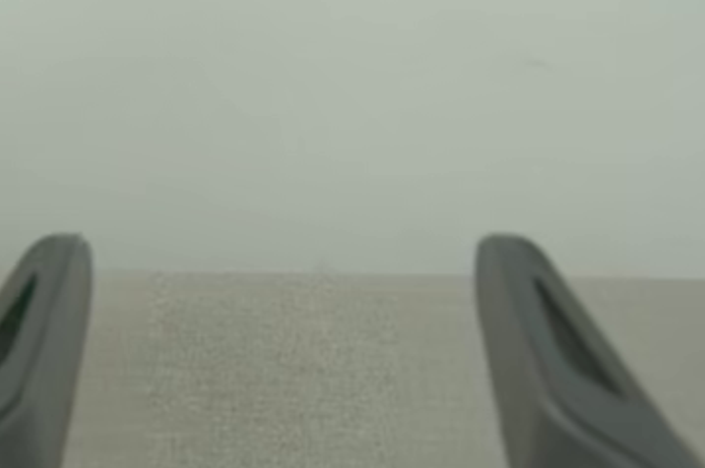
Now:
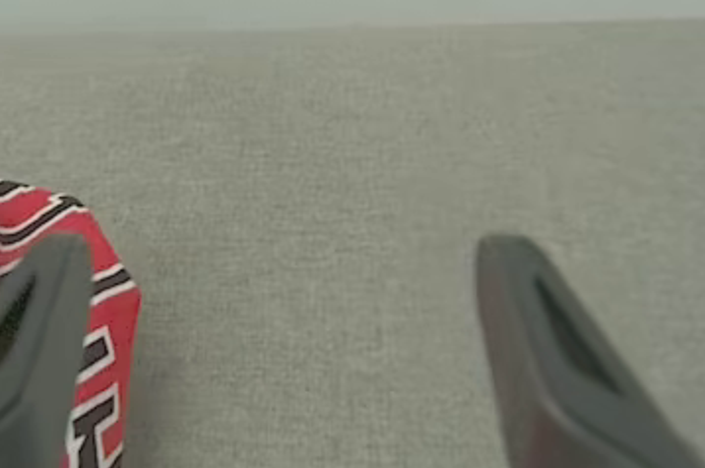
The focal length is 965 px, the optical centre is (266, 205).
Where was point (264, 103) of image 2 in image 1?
[233, 353]
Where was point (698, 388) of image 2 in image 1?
out of view
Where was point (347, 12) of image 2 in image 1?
[313, 250]
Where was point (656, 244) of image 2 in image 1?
out of view
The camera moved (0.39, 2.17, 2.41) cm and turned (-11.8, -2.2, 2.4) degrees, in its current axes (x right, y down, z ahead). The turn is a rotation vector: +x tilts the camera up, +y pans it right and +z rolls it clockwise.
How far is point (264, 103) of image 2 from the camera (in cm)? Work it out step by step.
Match in image 1: (233, 353)
Lens distortion: small
Without the rotation = (233, 353) rotated by (11.8, 2.2, -2.4) degrees = (272, 154)
Parallax in y = 154 - 103 = 51 px
Pixels from centre = 154 - 205 = -51 px
Depth = (focal length · move down - pixels from centre · move ahead) / parallax = (965 · 2.17 - (-51) · 2.41) / 51 = (2094.05 - (-122.91)) / 51 = 2216.96 / 51 = 43.5 cm
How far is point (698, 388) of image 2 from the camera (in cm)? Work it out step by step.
Match in image 1: out of view, so can't triangulate
Depth ≈ 28.1 cm
